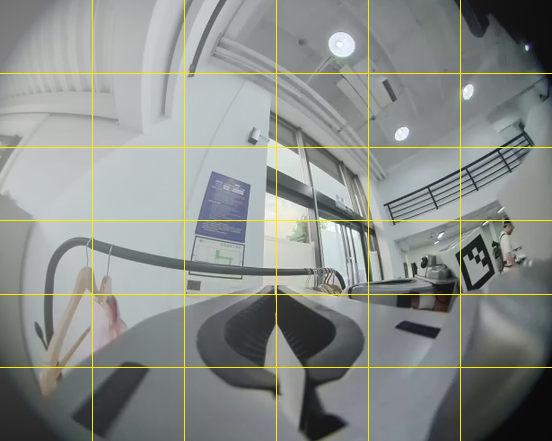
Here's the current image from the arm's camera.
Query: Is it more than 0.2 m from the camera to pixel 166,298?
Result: Yes.
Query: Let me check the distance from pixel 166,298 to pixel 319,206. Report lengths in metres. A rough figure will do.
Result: Around 2.0 m.
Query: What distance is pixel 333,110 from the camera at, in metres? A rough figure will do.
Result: Around 2.6 m.
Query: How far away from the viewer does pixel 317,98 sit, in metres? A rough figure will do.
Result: Around 2.3 m.
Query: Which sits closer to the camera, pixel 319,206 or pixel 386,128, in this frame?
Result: Pixel 319,206.
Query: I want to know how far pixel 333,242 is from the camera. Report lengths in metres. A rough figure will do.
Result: Around 2.0 m.
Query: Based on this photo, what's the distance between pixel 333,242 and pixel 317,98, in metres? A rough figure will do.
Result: Around 3.0 m.
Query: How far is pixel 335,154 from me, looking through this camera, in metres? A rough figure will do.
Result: Around 3.6 m.
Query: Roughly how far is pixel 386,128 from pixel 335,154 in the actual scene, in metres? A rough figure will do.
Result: Around 2.2 m.
